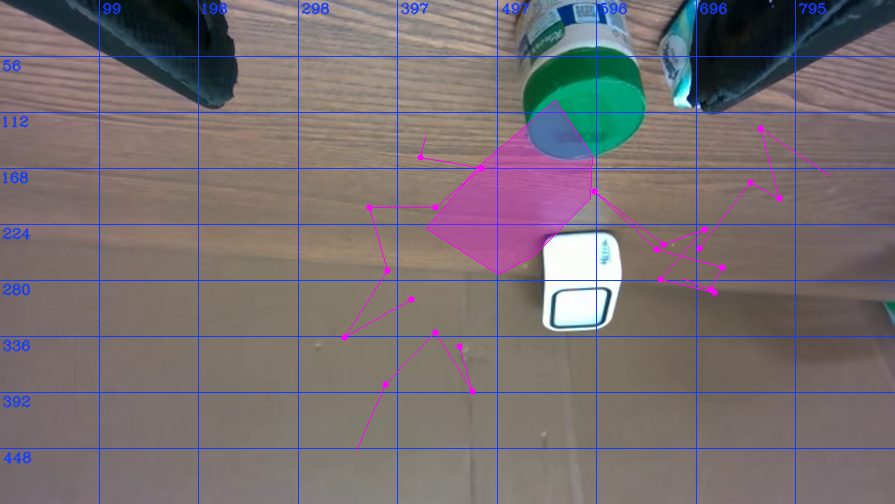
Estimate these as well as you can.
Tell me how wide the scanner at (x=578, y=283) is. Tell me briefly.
Width-wise, the scanner at (x=578, y=283) comes in at 9.2 centimetres.
